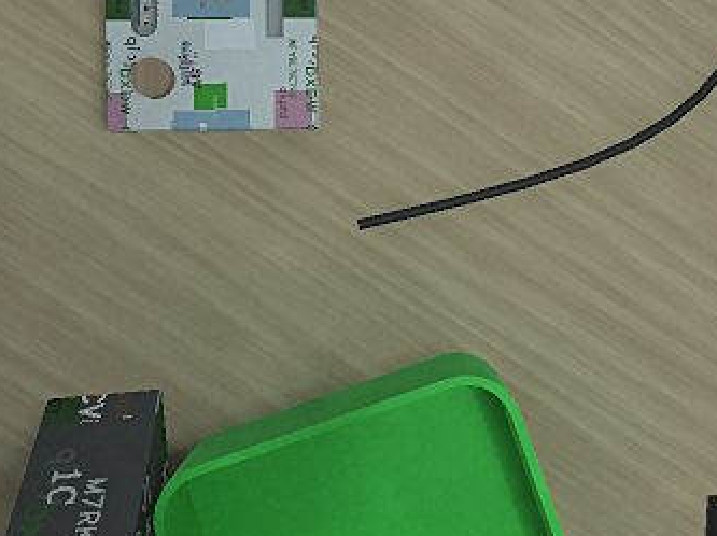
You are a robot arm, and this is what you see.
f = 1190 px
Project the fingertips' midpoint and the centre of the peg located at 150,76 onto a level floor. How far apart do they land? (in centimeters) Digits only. 11
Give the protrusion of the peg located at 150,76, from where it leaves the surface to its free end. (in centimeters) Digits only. 1
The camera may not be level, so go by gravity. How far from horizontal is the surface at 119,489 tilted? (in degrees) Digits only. 61
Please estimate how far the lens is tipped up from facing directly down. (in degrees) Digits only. 4
